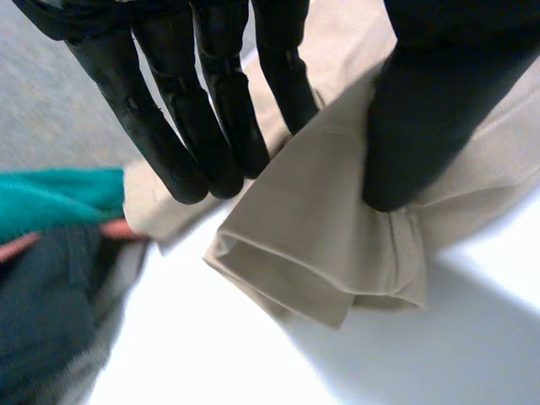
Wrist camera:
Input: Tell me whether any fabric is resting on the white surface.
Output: Yes, there is.
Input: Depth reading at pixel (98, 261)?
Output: I'd estimate 301 mm.
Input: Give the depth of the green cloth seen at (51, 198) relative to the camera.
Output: Depth: 284 mm.
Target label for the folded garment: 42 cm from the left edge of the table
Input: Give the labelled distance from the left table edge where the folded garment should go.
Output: 42 cm
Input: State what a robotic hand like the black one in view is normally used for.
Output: It is normally used for grasping and handling objects.
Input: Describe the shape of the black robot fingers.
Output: They are long and slender with rounded tips.
